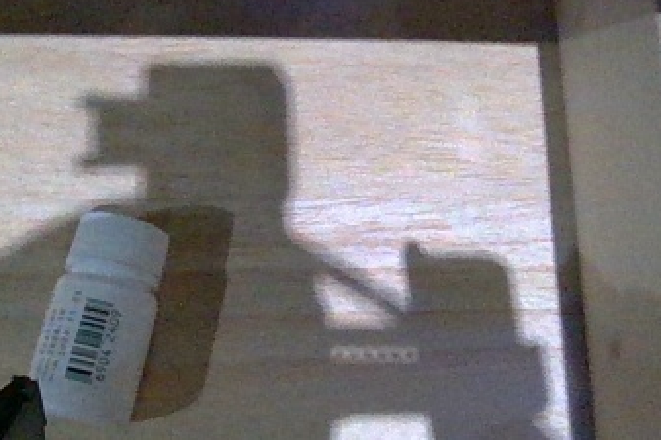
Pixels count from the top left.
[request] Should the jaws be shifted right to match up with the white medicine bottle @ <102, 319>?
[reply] nope
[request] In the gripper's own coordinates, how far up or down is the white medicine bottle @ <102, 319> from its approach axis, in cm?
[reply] down: 5.6
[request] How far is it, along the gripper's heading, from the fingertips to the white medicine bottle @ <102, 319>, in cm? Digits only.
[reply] 9.6
